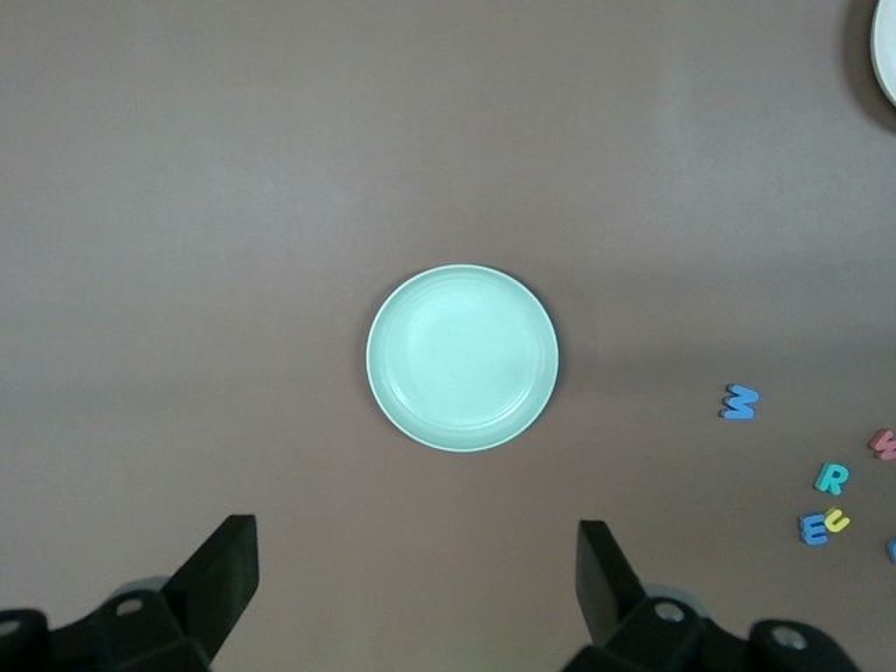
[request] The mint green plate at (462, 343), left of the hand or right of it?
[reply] right
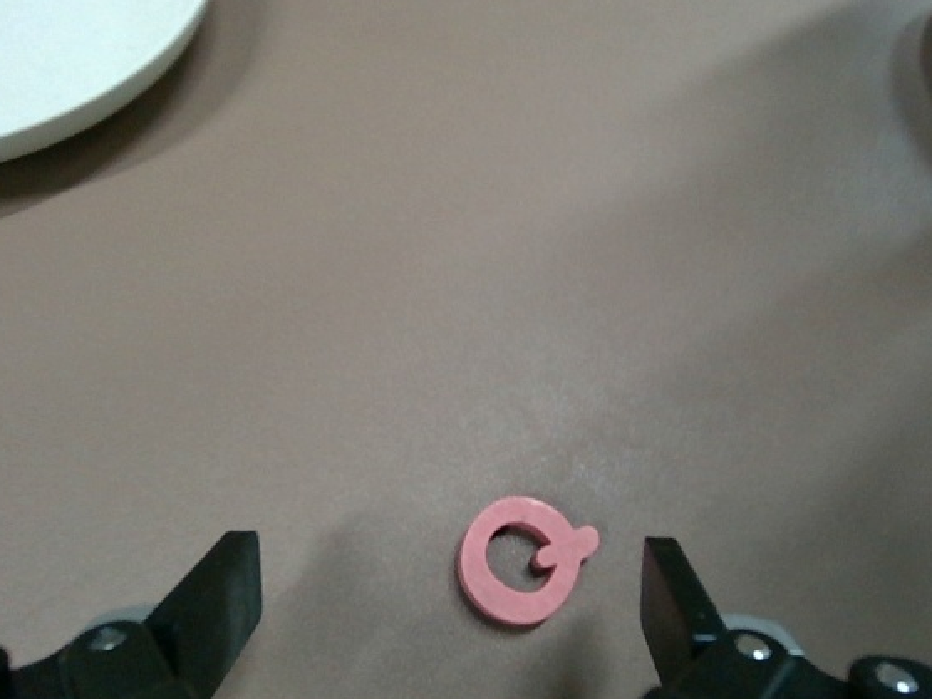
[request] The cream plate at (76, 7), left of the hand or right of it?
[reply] left
